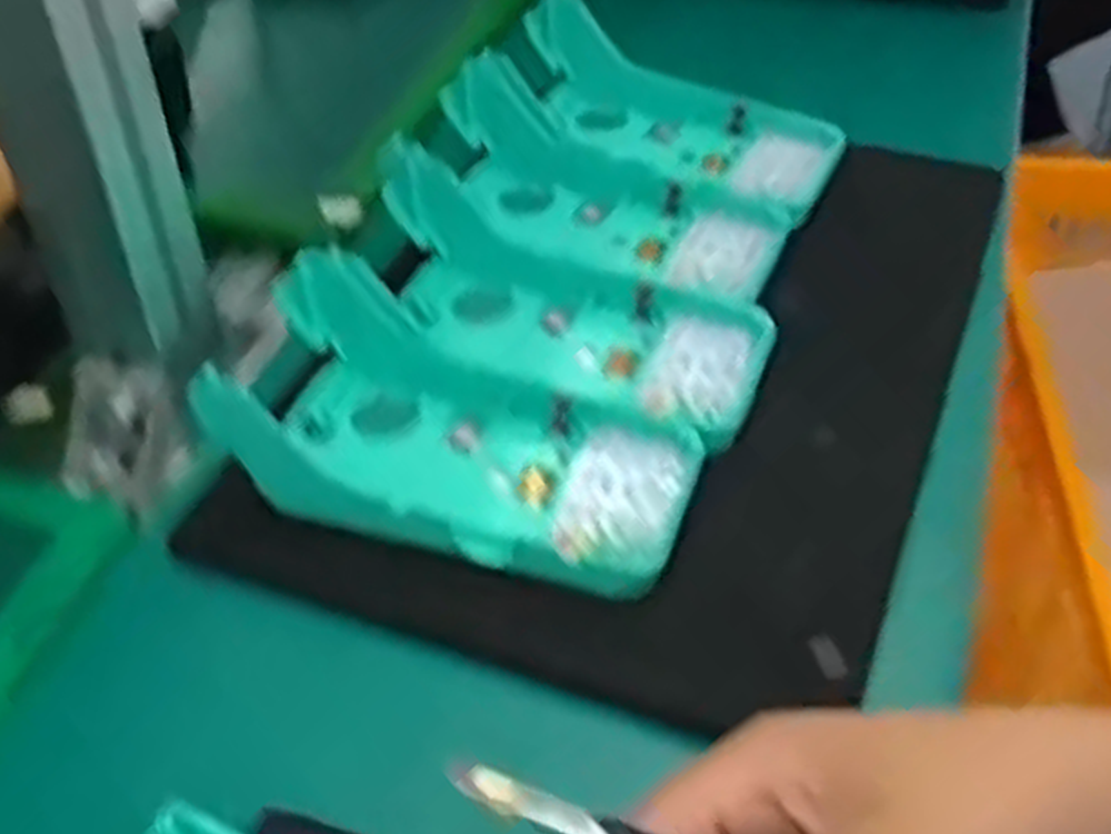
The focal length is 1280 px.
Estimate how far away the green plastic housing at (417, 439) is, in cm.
46.8
